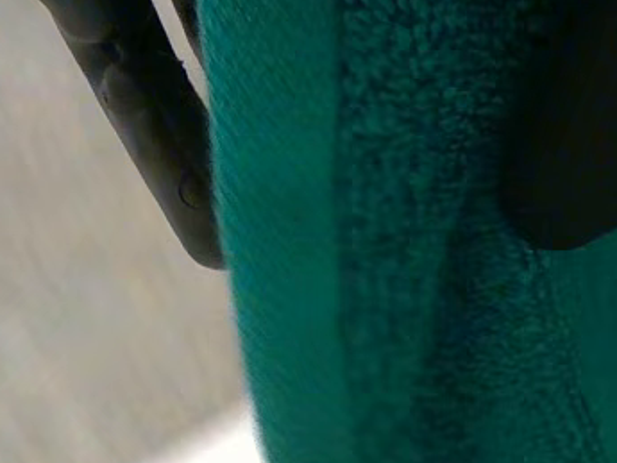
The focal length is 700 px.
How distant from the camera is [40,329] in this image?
623mm

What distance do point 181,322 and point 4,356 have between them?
0.471 feet

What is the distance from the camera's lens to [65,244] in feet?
2.02

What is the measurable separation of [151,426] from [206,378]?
0.06 metres

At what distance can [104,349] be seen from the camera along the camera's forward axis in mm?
634

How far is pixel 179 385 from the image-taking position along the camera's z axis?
649 millimetres

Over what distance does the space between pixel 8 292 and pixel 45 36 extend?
20.9cm

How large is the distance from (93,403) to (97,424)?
0.067ft

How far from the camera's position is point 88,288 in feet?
2.05

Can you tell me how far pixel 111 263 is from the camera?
0.62 meters

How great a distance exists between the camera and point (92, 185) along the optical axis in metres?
0.61

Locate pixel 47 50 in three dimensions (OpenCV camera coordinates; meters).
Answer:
(-0.204, -0.143, 0.594)

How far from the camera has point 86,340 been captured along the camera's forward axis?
0.63 m

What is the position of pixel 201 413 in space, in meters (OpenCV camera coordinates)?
(-0.096, 0.166, 0.654)

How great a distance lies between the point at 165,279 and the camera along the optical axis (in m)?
0.63

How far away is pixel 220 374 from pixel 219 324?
47 millimetres

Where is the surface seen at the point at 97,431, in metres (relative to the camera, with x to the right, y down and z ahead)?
(-0.183, 0.177, 0.642)
